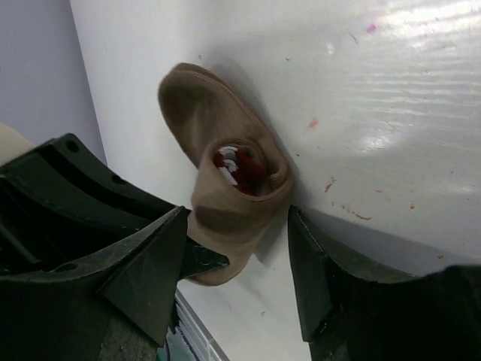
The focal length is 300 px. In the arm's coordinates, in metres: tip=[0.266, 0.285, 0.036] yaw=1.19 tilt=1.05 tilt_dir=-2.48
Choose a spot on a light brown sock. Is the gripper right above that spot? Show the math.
Light brown sock: pixel (207, 118)
Spot straight below the gripper: (236, 215)
Offset right in the picture: about -0.054 m
Offset up in the picture: about 0.038 m
Picture right, in the arm's axes = (cos(yaw), sin(yaw)) = (cos(1.19), sin(1.19)) = (0.372, 0.928)
Picture up, in the arm's axes = (-sin(yaw), cos(yaw)) = (-0.928, 0.372)
Move = offset right * picture right + offset up * picture up = -0.054 * (0.372, 0.928) + 0.038 * (-0.928, 0.372) = (-0.055, -0.036) m
Target = tip + move = (0.266, 0.285) + (-0.055, -0.036) = (0.211, 0.249) m
Distance to move = sqrt((-0.055)^2 + (-0.036)^2) = 0.066 m
Lined up (within 0.02 m)? 0.066 >= 0.02, so no
